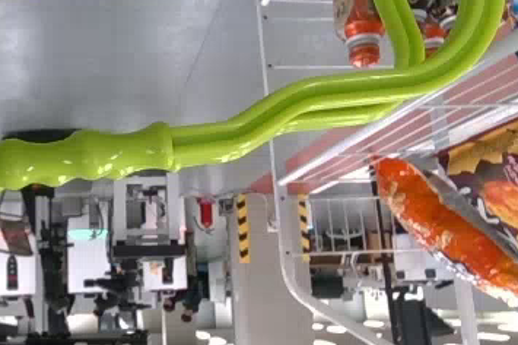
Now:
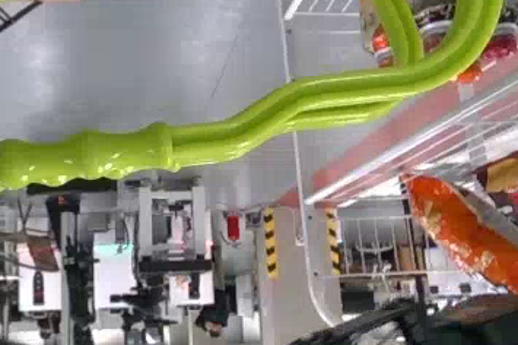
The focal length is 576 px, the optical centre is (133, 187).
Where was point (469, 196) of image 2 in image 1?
[431, 178]
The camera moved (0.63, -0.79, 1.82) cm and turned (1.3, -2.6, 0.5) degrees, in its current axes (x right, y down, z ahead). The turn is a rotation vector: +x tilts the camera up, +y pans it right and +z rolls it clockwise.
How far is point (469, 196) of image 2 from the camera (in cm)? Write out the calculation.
Same point in image 1: (431, 178)
Lens distortion: small
Corrected for the turn = (431, 178) rotated by (-1.3, 2.6, -0.5) degrees = (465, 188)
Parallax in y = 188 - 196 = -8 px, too small to triangulate
Depth ≈ 61.6 cm
